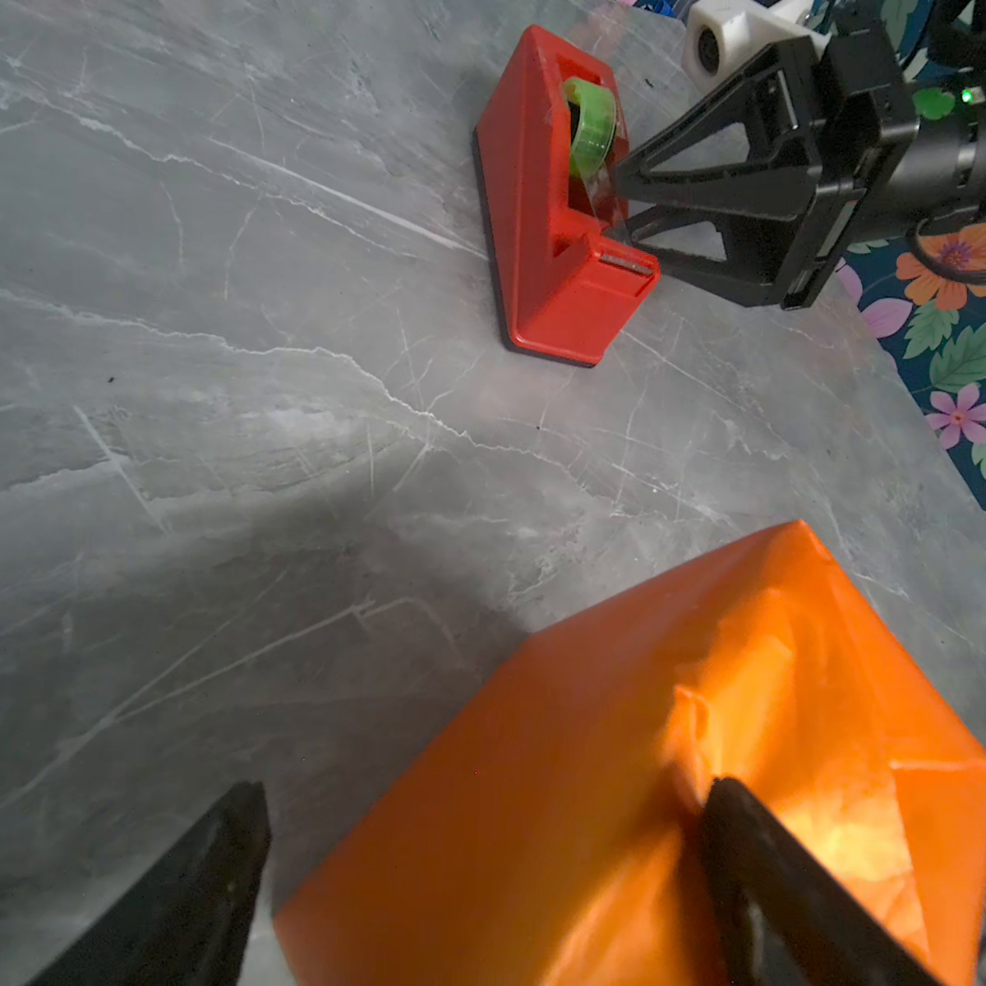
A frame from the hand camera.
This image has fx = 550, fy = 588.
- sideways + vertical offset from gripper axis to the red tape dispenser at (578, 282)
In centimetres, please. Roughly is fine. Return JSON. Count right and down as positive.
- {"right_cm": 5, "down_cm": -6}
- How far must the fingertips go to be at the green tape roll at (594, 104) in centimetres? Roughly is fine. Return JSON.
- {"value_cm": 30}
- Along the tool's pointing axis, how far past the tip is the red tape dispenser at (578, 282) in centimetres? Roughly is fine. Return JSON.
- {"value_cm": 21}
